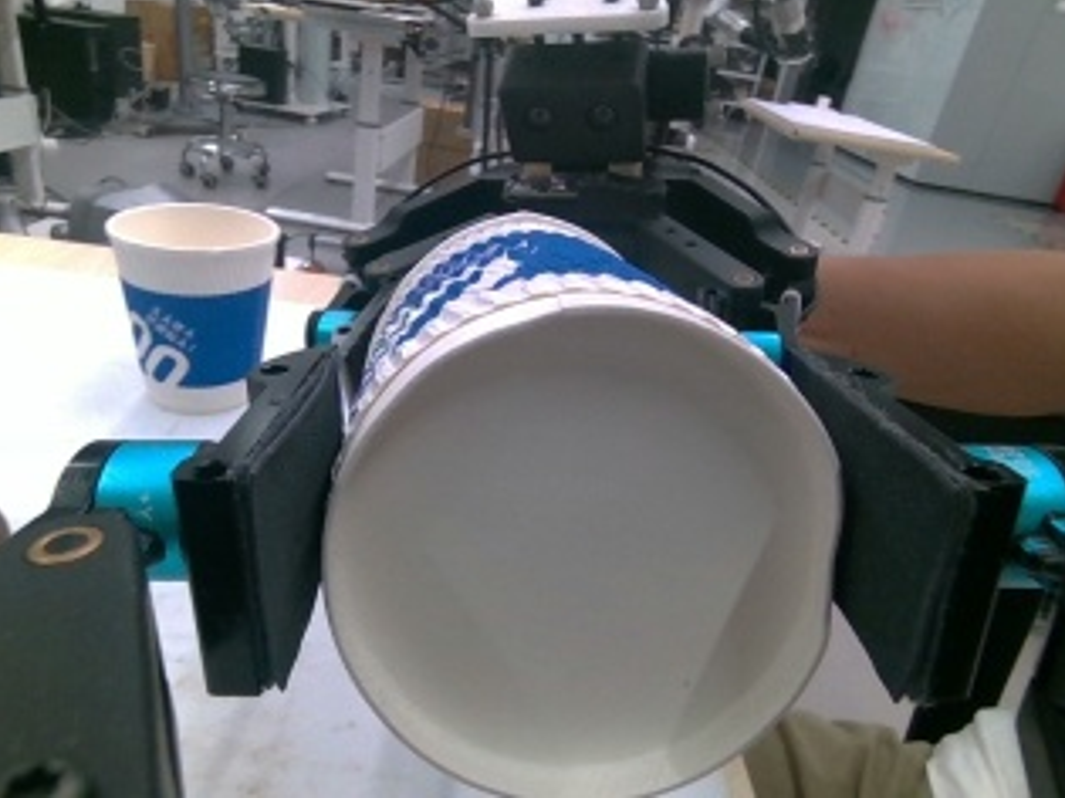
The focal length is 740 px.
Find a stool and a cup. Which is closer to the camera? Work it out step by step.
Stool: at (211, 150), depth ≈ 317.5 cm
Cup: at (197, 292), depth ≈ 34.1 cm
Depths: 34.1 < 317.5
Closer: cup
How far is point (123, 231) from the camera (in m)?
0.358
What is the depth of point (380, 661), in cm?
8.6
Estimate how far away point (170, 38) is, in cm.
388.0
